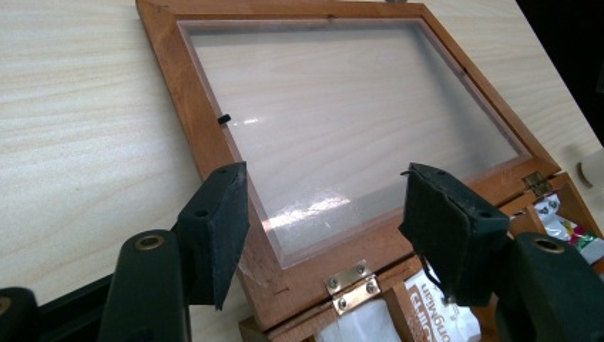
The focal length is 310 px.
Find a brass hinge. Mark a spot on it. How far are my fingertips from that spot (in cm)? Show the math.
Where the fingertips would meet: at (328, 191), depth: about 11.4 cm
Brass hinge: at (351, 285), depth: about 13.6 cm
Ahead = object depth - fingertip depth = 13.6 - 11.4 = 2.2 cm
Right of the fingertips: about 1.2 cm
Down from the fingertips: about 4.3 cm
Total distance = sqrt(ahead^2 + right^2 + down^2) = sqrt(2.2^2 + 1.2^2 + 4.3^2) = 5.0 cm
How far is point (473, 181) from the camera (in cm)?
20.0
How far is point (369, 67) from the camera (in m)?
0.263
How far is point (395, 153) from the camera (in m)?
0.242
